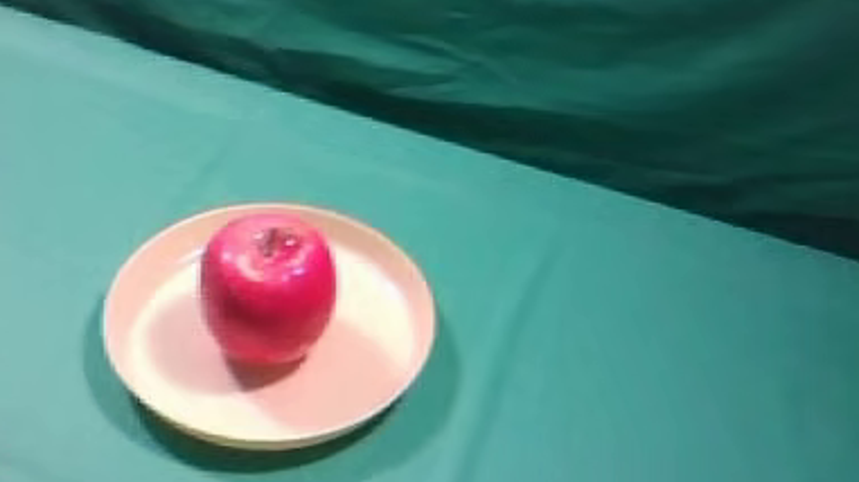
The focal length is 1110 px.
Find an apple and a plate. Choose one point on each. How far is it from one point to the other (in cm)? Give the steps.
Apple: pixel (267, 266), depth: about 58.0 cm
Plate: pixel (373, 350), depth: about 63.3 cm
Gap across the image: about 7.2 cm
Depth gap = 63.3 - 58.0 = 5.3 cm
Distance = sqrt(gap across the image^2 + depth gap^2) = sqrt(7.2^2 + 5.3^2) = 8.9 cm
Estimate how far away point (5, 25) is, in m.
0.848
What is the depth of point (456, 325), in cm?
65.3
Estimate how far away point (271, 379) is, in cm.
61.8
